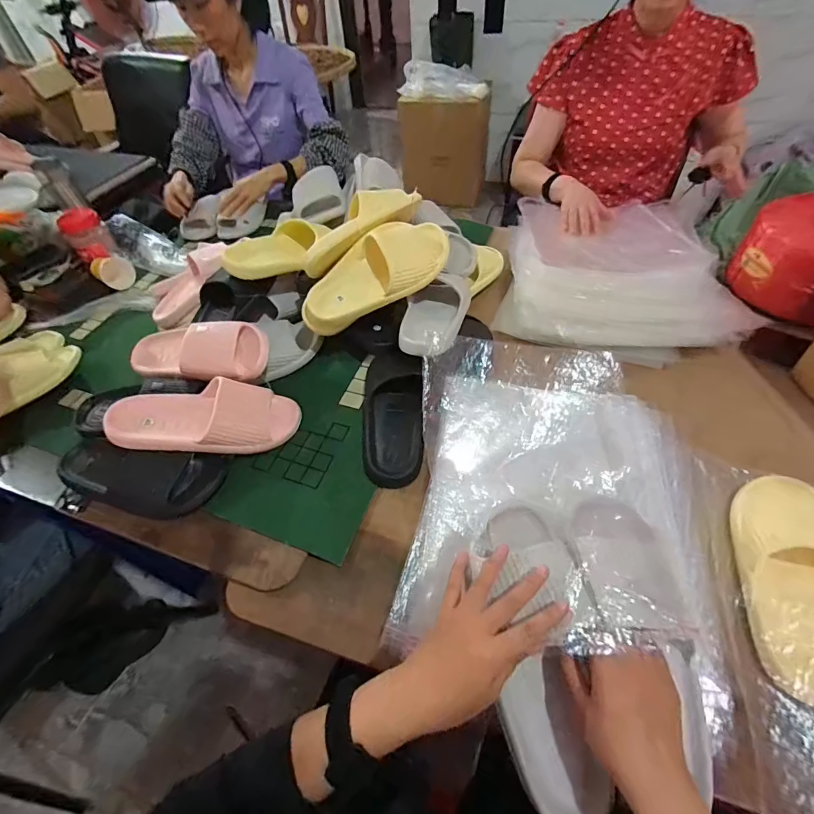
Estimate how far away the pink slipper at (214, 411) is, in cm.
60.0
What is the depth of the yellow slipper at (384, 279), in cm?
68.0
